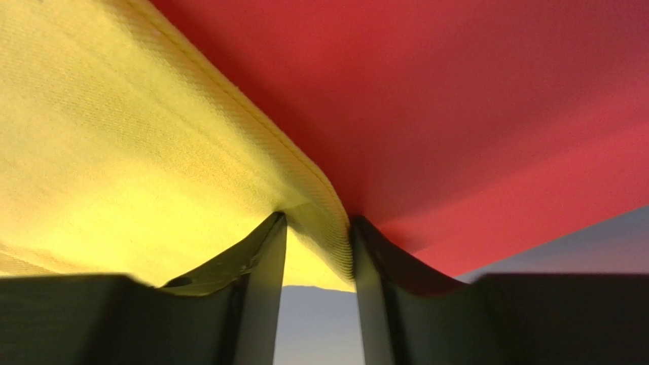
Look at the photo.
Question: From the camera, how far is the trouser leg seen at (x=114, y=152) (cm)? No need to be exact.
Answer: 12 cm

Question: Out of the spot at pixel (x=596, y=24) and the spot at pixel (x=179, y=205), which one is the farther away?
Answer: The spot at pixel (x=179, y=205)

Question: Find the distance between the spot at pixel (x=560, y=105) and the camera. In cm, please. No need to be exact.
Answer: 11 cm

